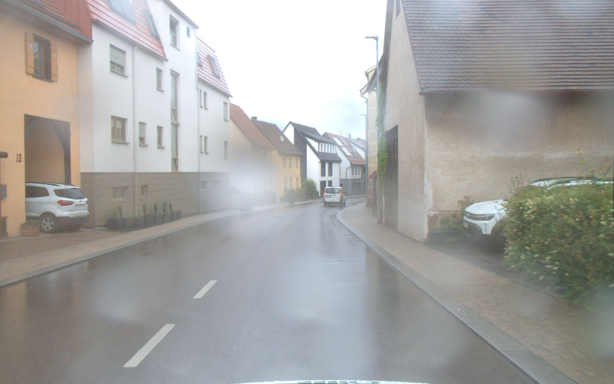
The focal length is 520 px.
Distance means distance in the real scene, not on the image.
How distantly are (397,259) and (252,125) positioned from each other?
46.5 m

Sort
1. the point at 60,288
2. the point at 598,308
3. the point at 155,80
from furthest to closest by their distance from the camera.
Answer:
the point at 155,80, the point at 60,288, the point at 598,308

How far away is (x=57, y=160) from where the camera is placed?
1998cm

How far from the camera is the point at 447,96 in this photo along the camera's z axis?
14.6 meters

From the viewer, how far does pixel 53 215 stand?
1792 centimetres

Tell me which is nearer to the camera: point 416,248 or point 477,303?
point 477,303

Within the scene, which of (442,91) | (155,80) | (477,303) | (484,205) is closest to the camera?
(477,303)

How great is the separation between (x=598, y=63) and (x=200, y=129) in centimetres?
2406

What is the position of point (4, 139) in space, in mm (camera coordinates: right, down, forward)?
(-9397, -1458, 15804)

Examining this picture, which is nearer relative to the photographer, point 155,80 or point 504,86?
point 504,86

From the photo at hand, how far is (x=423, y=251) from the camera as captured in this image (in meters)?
12.7

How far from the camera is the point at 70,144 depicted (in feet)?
64.6

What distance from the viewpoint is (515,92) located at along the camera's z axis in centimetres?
1404

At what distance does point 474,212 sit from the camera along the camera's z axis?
1292 centimetres

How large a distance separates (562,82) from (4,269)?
14280 mm

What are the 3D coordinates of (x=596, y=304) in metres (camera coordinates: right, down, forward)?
(3.46, 1.34, 6.26)

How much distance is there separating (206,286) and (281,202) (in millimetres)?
49503

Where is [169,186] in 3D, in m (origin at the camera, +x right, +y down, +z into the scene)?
(-7.77, -0.11, 28.08)

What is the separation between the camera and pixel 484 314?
6367mm

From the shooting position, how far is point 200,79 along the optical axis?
32768 millimetres

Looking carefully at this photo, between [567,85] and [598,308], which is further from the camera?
[567,85]

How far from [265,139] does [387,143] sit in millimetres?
36061

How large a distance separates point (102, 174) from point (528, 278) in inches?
684
